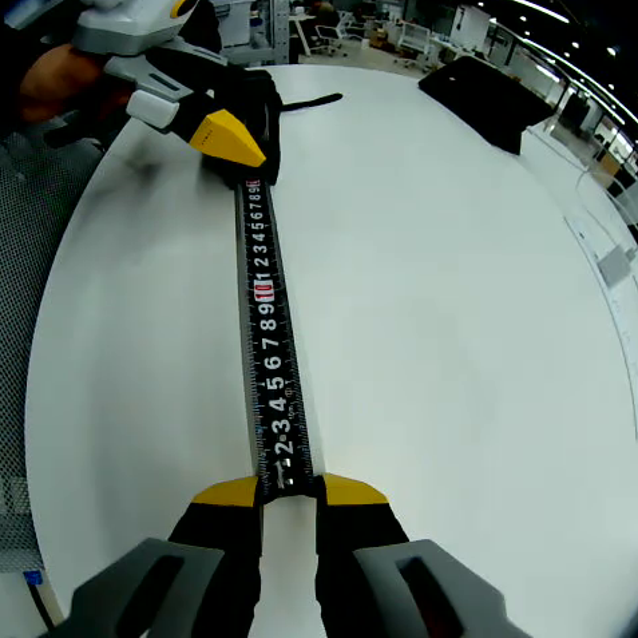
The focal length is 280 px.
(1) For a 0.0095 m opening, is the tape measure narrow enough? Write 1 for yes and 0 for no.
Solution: 0
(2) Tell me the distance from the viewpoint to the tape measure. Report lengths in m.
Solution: 0.125 m
